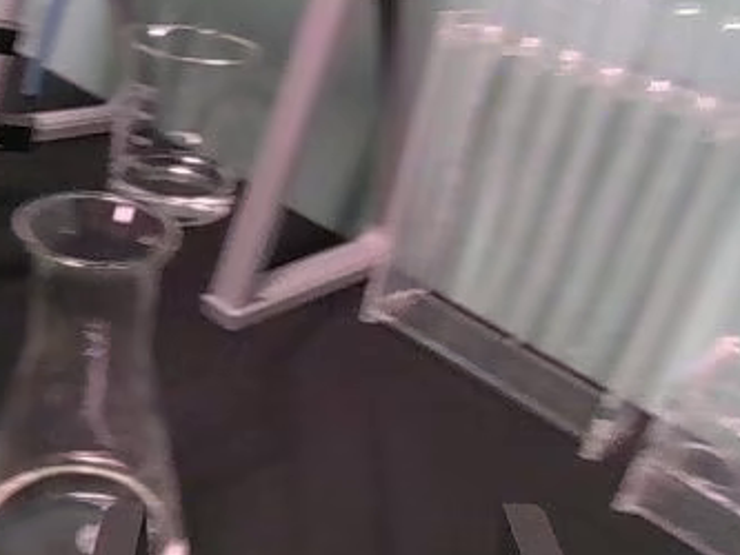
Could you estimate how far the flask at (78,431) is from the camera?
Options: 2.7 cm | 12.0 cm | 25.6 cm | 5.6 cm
25.6 cm
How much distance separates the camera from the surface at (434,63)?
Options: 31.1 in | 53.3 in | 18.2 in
18.2 in
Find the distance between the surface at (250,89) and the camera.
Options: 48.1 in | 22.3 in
22.3 in
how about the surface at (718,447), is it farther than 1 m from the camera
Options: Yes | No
No
